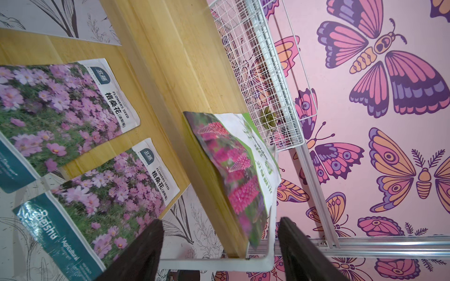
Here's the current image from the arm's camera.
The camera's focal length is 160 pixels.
<question>how much sideways and how much vertical for the gripper to target the packet at (x=66, y=108)</question>
<answer>Left: 19.1 centimetres and up: 3.2 centimetres</answer>
<question>How far are you from the seed bag at (x=89, y=217)? Measure from the fingertips.</question>
<answer>17.5 centimetres</answer>
<question>Checking: how far is the packet at (x=66, y=108) from my camera right now?</question>
<answer>19.3 centimetres</answer>
